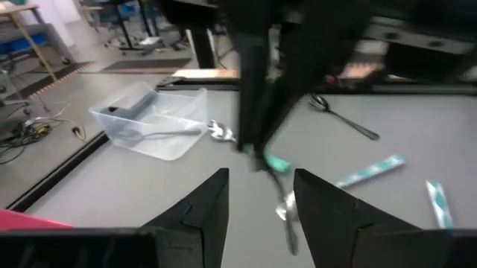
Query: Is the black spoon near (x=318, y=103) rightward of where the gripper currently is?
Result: yes
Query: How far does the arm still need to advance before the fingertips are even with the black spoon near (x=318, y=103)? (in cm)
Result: 39.6
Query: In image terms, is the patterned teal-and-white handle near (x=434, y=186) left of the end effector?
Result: no
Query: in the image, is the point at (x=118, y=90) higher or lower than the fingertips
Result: higher
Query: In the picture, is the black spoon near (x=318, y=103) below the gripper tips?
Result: no
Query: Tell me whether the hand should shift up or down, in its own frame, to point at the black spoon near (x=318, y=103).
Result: down
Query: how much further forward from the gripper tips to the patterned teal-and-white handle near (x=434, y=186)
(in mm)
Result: 164
